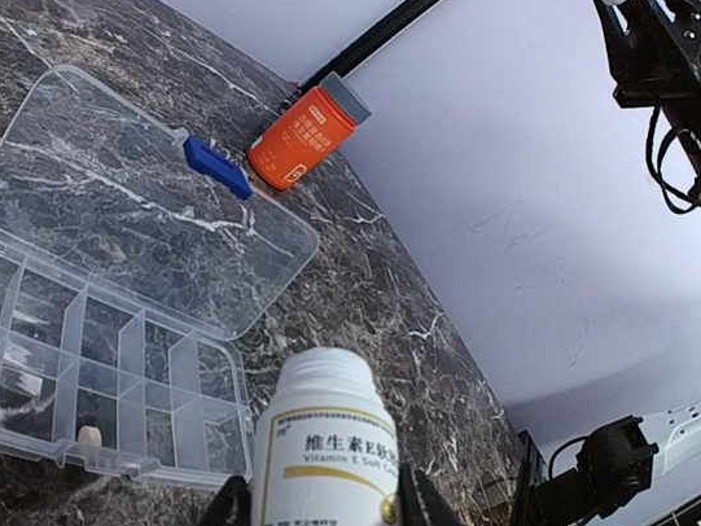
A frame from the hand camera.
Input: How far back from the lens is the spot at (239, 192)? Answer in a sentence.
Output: In camera coordinates, the spot at (239, 192) has a depth of 0.139 metres.
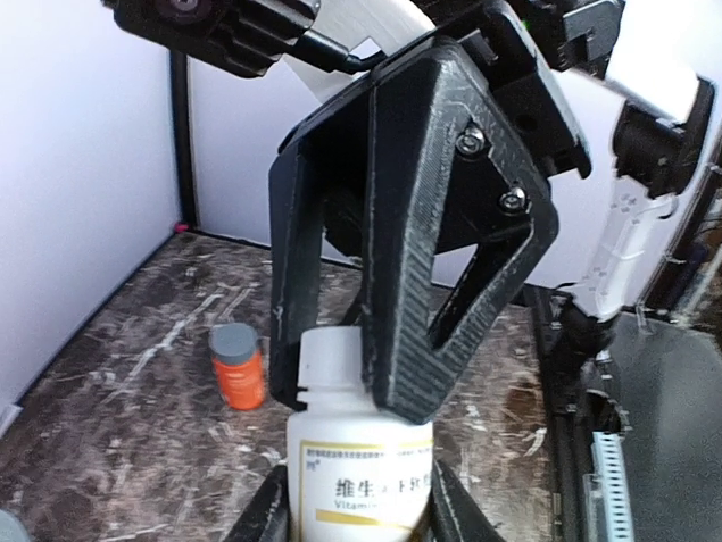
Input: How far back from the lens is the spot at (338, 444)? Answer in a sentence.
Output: In camera coordinates, the spot at (338, 444) has a depth of 0.070 metres.
